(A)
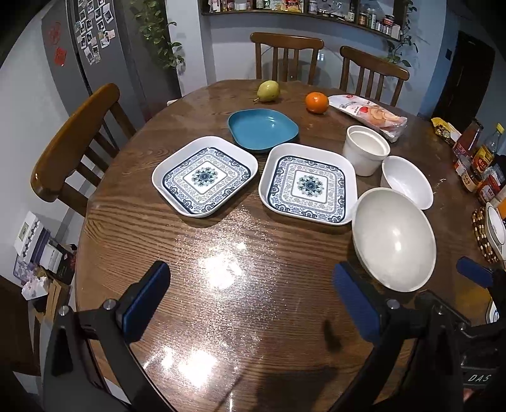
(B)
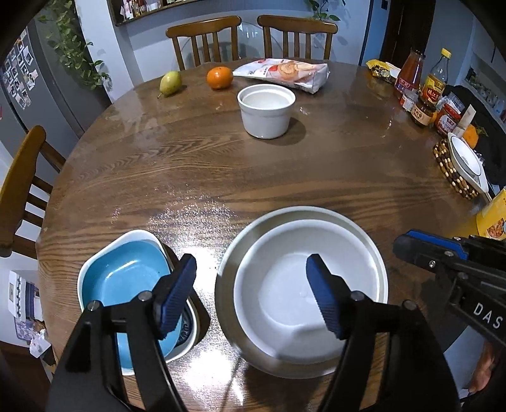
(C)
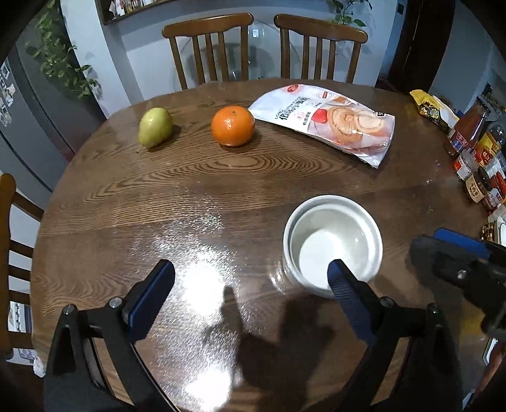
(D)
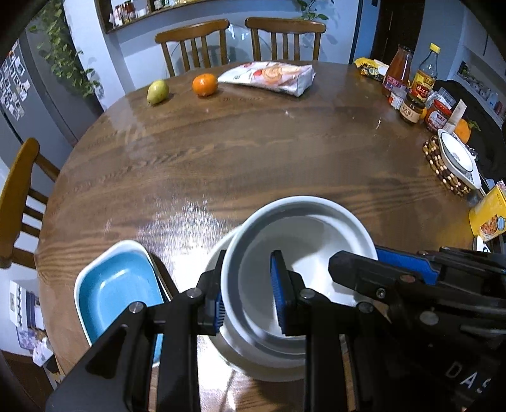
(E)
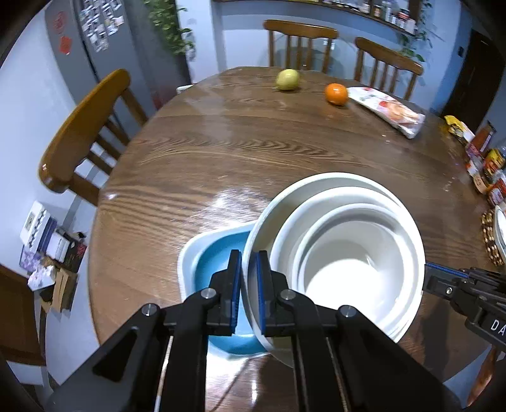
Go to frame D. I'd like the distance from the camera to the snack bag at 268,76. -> Maybe 35.3 centimetres.
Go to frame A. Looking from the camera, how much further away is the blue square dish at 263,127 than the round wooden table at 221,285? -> My estimate is 16.5 centimetres.
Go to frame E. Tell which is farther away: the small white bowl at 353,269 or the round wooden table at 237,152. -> The round wooden table lies farther out.
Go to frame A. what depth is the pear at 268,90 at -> 42.5 centimetres.
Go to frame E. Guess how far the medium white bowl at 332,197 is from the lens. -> Maybe 12.7 centimetres.
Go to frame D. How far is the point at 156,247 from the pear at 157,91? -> About 37.7 centimetres, straight-line.
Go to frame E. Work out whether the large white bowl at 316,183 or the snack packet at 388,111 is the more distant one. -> The farther one is the snack packet.
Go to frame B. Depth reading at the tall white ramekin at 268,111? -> It's 23.4 centimetres away.
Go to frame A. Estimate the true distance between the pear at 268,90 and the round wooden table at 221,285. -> About 44.5 centimetres apart.
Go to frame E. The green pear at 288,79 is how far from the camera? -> Approximately 39.7 centimetres.
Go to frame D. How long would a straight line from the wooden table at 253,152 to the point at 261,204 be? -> Somewhere around 9.4 centimetres.
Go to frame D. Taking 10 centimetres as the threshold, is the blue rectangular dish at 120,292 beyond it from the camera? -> Yes
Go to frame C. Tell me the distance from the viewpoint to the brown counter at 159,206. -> The depth is 22.7 centimetres.
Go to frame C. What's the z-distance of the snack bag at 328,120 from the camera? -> I'd estimate 23.6 centimetres.
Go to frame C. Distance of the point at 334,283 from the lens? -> It's 10.3 centimetres away.
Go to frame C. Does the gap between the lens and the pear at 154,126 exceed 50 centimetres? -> No
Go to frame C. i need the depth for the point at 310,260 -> 18.5 centimetres or so.
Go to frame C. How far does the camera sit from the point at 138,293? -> 7.4 centimetres, roughly.
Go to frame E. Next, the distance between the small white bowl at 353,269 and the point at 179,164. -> Just about 30.0 centimetres.
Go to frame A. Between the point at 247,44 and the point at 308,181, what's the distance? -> They're about 132.6 centimetres apart.
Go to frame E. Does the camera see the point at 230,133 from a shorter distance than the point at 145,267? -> No
